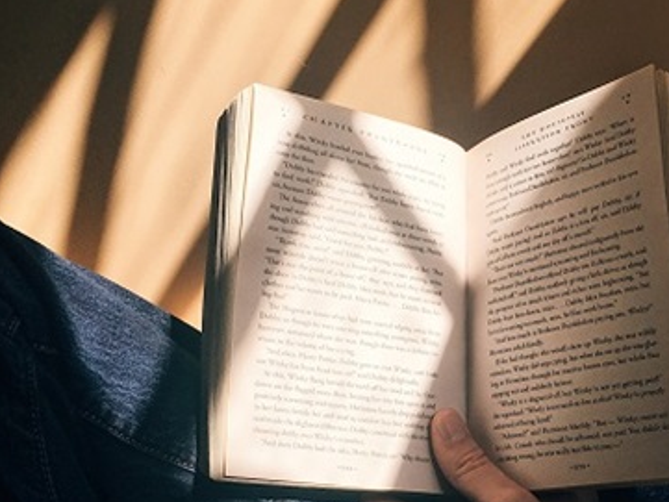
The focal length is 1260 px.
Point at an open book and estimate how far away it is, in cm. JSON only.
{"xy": [464, 293], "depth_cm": 63.8}
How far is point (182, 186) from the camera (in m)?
0.796
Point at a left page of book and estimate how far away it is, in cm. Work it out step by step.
Location: (330, 297)
Opposite edges: (327, 104), (330, 486)
Span in the image = sqrt((330 - 327)^2 + (486 - 104)^2) = 382 px
Actual span: about 18.4 cm
Distance from the camera = focal length * actual span / span in the image = 1260 * 18.4 / 382 = 60.7 cm
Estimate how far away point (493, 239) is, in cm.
63.0
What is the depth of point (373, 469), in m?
0.598
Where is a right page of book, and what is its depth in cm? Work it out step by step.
Location: (580, 295)
Opposite edges: (577, 99), (588, 484)
Span in the image = sqrt((588 - 577)^2 + (484 - 99)^2) = 385 px
Actual span: about 18.4 cm
Distance from the camera = focal length * actual span / span in the image = 1260 * 18.4 / 385 = 60.2 cm
